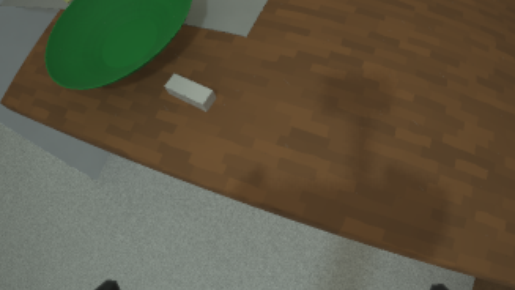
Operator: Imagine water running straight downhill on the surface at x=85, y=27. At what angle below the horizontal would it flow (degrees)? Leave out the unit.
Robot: 37
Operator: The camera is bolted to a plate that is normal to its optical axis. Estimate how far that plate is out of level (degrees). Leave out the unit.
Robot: 24
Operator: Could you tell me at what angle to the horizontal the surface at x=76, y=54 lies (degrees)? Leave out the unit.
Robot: 36
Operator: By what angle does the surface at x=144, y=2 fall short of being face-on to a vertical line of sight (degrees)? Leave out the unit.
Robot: 34
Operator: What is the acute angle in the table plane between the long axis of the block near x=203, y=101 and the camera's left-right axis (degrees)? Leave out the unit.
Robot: 31
